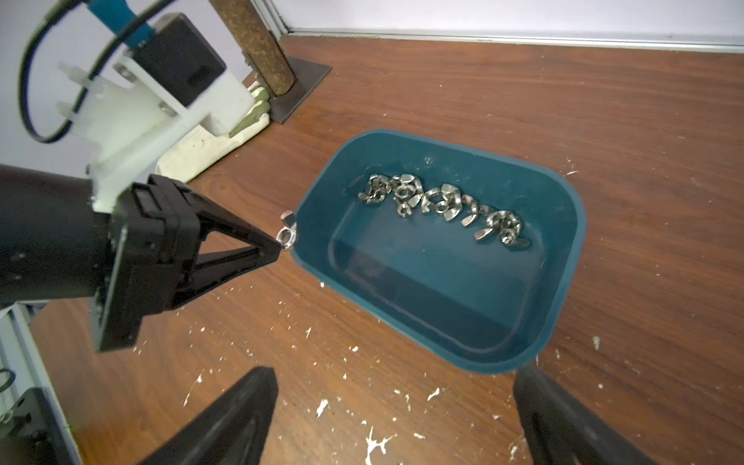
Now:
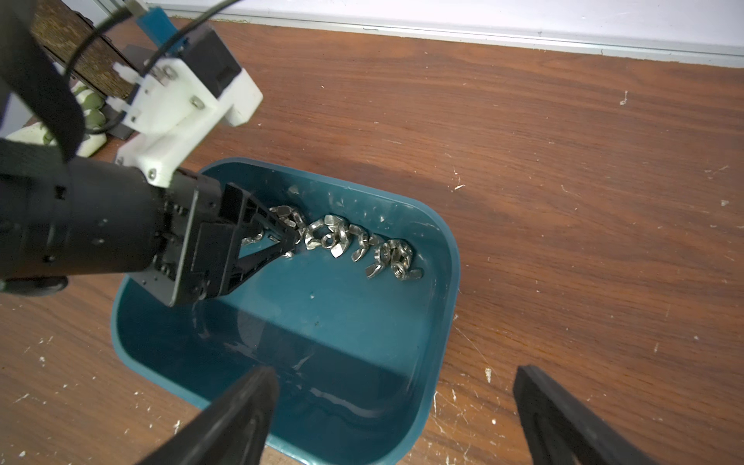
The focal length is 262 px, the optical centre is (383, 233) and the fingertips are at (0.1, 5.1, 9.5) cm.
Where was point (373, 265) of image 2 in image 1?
[483, 230]
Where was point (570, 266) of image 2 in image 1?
[700, 255]
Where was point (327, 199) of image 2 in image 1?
[446, 171]
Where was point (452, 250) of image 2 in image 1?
[578, 215]
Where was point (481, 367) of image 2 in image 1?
[589, 334]
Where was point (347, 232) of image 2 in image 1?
[461, 200]
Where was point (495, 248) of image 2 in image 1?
[610, 230]
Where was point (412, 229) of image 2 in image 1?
[523, 202]
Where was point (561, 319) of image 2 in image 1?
[686, 304]
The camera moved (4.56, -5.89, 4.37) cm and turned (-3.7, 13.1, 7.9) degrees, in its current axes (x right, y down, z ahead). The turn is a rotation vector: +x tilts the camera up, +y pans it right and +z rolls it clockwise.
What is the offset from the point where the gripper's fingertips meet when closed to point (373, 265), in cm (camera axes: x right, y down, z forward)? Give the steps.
In image 1: (483, 230)
Lens distortion: small
Corrected for the turn = (483, 230) rotated by (3.7, -13.1, -7.9) degrees = (417, 205)
Parallax in y = 205 − 265 = -60 px
Pixels from centre = 205 − 233 = -28 px
Depth = (focal length × move down − pixels from centre × move ahead) / parallax = (262 × (-5.89) − (-28) × 4.37) / (-60) = (-1543.18 − (-122.36)) / (-60) = -1420.82 / (-60) = 23.7 cm
Right of the camera ≈ -0.9 cm
Down from the camera ≈ 2.7 cm
From the fingertips = (right, down, depth) − fingertips = (-0.9, 2.7, 23.7) − (0.1, 5.1, 9.5) = (-1.0, -2.4, 14.2) cm
Between the fingers? no
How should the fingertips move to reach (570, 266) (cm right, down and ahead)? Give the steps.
In image 1: (700, 255)
Lens distortion: small
Corrected for the turn = (700, 255) rotated by (3.7, -13.1, -7.9) degrees = (582, 204)
Parallax in y = 204 − 266 = -62 px
Pixels from centre = 204 − 233 = -29 px
Depth = (focal length × move down − pixels from centre × move ahead) / parallax = (262 × (-5.89) − (-29) × 4.37) / (-62) = (-1543.18 − (-126.73)) / (-62) = -1416.45 / (-62) = 22.8 cm
Right of the camera ≈ 16.3 cm
Down from the camera ≈ 2.6 cm
From the fingertips = (right, down, depth) − fingertips = (16.3, 2.6, 22.8) − (0.1, 5.1, 9.5) = (16.2, -2.5, 13.3) cm
Between the fingers? no
